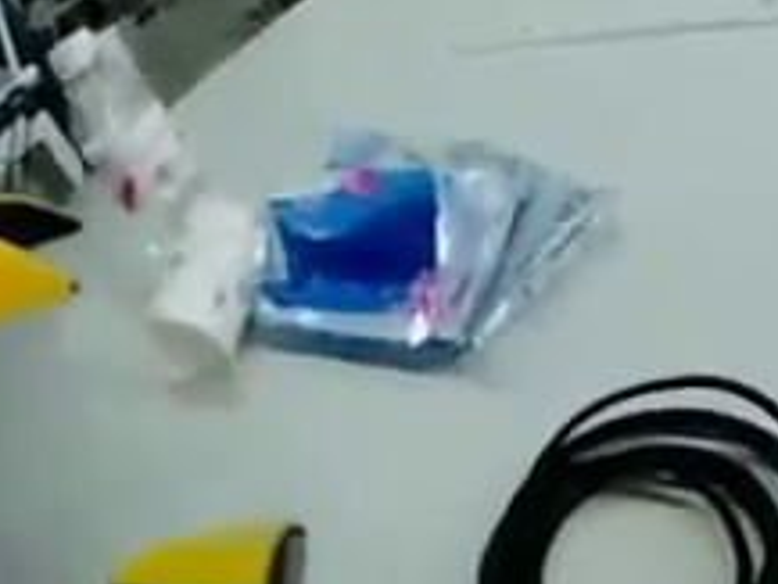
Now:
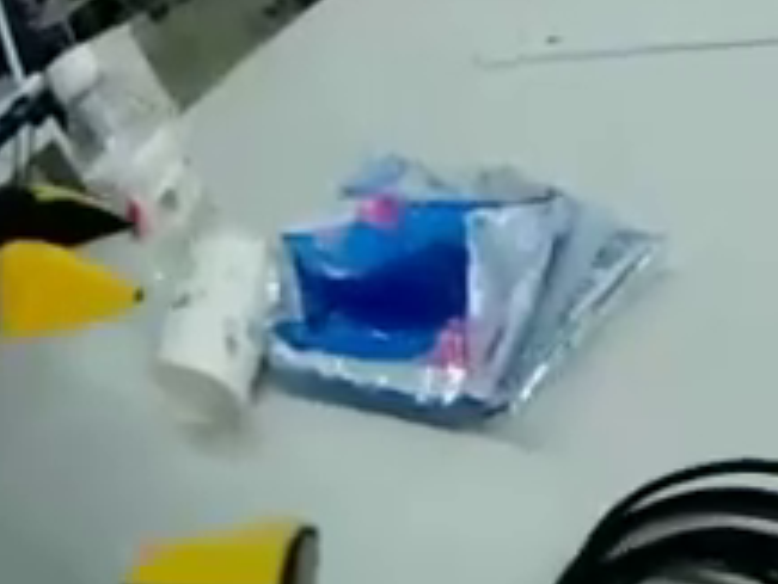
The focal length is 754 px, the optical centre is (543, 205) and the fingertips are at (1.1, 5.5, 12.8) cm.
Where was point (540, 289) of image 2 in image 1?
[504, 245]
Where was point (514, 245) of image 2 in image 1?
[481, 204]
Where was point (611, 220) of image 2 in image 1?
[569, 182]
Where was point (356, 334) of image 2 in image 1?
[335, 289]
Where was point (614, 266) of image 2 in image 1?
[570, 220]
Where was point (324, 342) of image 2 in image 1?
[305, 297]
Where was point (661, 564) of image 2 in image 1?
[610, 478]
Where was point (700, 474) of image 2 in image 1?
[643, 393]
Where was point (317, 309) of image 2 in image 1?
[299, 268]
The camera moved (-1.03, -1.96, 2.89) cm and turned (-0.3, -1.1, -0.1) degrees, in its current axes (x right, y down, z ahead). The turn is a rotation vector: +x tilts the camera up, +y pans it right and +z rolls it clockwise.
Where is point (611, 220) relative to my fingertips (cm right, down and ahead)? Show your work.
Same point in image 1: (569, 182)
Lens distortion: small
With the camera's turn undone = (569, 182) rotated by (0.3, 1.1, 0.1) degrees = (584, 178)
Disparity in y = 178 - 220 = -42 px
Pixels from centre = 178 - 205 = -27 px
Depth = (focal length * move down - pixels from centre * move ahead) / disparity = (754 * (-1.96) - (-27) * 2.89) / (-42) = (-1477.84 - (-78.03)) / (-42) = -1399.81 / (-42) = 33.3 cm
Right of the camera = (x - centre x) * depth / focal length = (611 - 543) * 33.3 / 754 = 3.0 cm
Down from the camera = (y - centre y) * depth / focal length = (220 - 205) * 33.3 / 754 = 0.7 cm
Offset = (right, down, depth) - fingertips = (3.0, 0.7, 33.3) - (1.1, 5.5, 12.8) = (1.9, -4.8, 20.5) cm
Between the fingers? no
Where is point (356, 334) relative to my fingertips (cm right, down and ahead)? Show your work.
Same point in image 1: (335, 289)
Lens distortion: small
With the camera's turn undone = (335, 289) rotated by (0.3, 1.1, 0.1) degrees = (350, 284)
Disparity in y = 284 - 334 = -50 px
Pixels from centre = 284 - 205 = 79 px
Depth = (focal length * move down - pixels from centre * move ahead) / disparity = (754 * (-1.96) - 79 * 2.89) / (-50) = (-1477.84 - 228.31) / (-50) = -1706.15 / (-50) = 34.1 cm
Right of the camera ~ -8.8 cm
Down from the camera ~ 6.1 cm
Offset = (right, down, depth) - fingertips = (-8.8, 6.1, 34.1) - (1.1, 5.5, 12.8) = (-9.9, 0.6, 21.3) cm
Between the fingers? no
